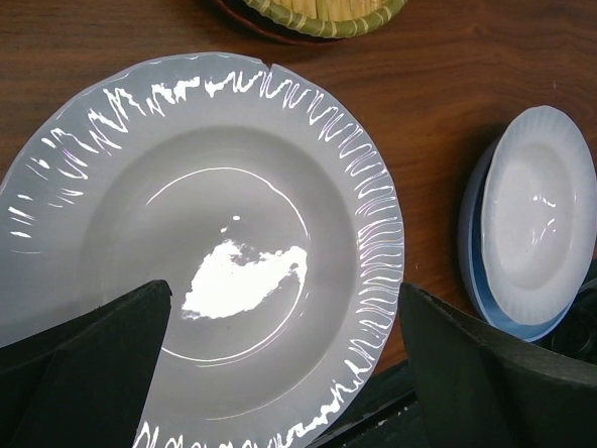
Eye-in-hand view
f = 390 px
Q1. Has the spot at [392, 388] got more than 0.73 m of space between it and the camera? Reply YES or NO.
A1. NO.

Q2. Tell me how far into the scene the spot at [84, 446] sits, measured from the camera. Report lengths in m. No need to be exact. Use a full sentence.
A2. The distance from the camera to the spot at [84, 446] comes out to 0.09 m.

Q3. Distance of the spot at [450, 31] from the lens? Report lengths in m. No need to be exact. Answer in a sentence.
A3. Measured from the camera, the spot at [450, 31] is 0.31 m away.

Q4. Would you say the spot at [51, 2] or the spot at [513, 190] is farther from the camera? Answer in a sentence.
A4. Looking at the spot at [51, 2] and the spot at [513, 190], the one further back is the spot at [513, 190].

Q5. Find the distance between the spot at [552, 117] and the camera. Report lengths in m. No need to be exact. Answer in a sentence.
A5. In this image, the depth of the spot at [552, 117] is roughly 0.32 m.

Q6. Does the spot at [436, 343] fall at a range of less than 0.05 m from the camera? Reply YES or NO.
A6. NO.

